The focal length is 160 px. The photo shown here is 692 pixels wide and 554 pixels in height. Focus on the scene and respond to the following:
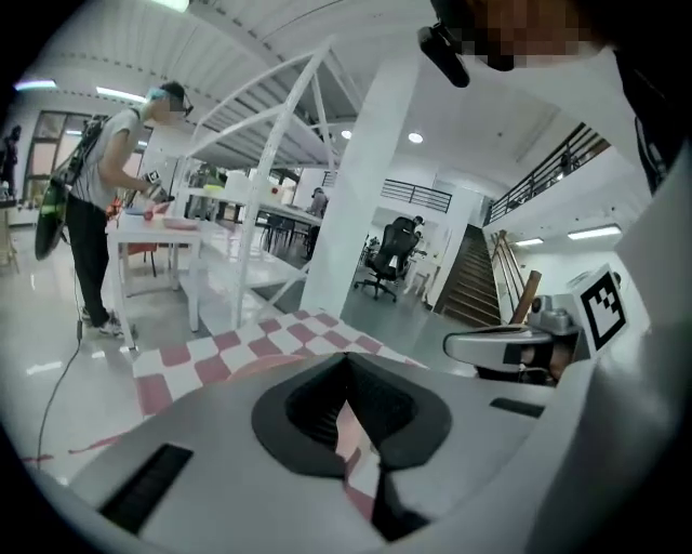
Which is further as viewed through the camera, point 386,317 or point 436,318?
point 436,318

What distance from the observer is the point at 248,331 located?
403mm

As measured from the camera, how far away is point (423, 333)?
5.570 ft

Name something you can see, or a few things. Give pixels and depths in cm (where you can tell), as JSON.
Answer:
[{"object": "white column", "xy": [368, 183], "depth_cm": 87.0}, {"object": "person", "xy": [103, 205]}, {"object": "white metal-frame table", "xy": [194, 235], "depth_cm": 77.5}, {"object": "office chair", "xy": [387, 254], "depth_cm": 211.6}]

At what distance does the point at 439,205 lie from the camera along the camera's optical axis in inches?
206.69

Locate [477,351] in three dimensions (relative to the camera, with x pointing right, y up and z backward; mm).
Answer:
(125, -71, -119)

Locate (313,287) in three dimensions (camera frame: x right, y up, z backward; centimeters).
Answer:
(-19.0, -7.6, -101.8)

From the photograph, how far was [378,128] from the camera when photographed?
0.765 m

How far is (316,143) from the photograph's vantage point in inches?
30.68

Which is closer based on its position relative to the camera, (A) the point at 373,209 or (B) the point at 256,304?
(A) the point at 373,209

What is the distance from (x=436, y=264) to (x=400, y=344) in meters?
1.968

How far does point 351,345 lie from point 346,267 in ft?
1.949

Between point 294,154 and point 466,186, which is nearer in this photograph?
point 294,154

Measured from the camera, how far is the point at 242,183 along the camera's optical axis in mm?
698

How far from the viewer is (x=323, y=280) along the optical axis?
98.5cm

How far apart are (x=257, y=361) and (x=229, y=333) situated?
0.146m

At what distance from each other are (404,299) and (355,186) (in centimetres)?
231.0

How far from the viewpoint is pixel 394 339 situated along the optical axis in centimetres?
144.3
